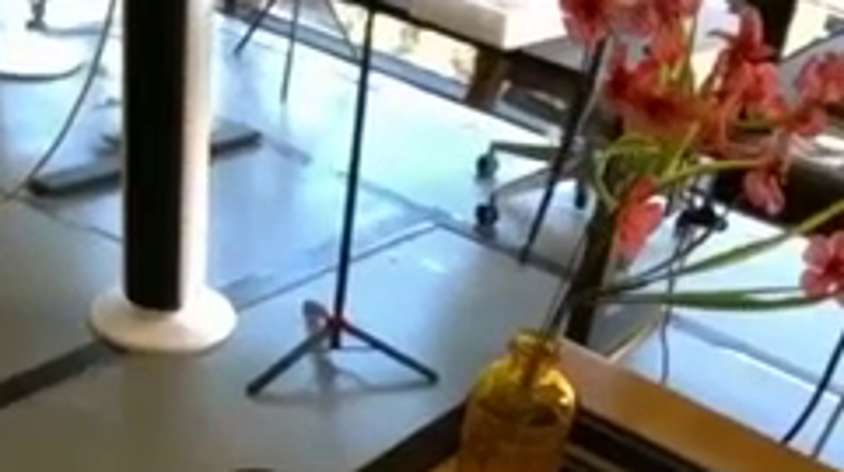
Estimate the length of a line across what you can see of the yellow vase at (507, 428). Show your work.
True span ≈ 6.0 cm
Opposite edges: (467, 417), (561, 443)
Span in pixels = √((561 - 467)² + (443 - 417)²) = 98 px
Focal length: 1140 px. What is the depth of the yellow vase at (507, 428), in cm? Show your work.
Depth = focal length × true span / span in pixels = 1140 × 6.0 / 98 = 69.8 cm
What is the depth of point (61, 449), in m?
2.003
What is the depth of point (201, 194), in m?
2.265
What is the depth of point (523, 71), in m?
2.082
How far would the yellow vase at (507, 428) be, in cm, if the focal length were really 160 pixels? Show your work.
Depth = focal length × true span / span in pixels = 160 × 6.0 / 98 = 9.8 cm
